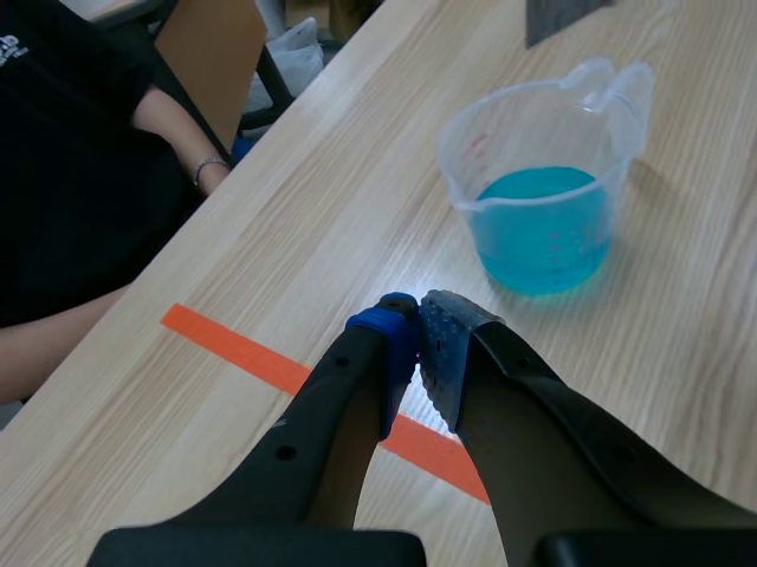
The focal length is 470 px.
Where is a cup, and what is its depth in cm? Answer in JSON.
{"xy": [535, 158], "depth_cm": 28.0}
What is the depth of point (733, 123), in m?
0.299
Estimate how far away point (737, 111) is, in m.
0.304
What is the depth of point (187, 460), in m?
0.281
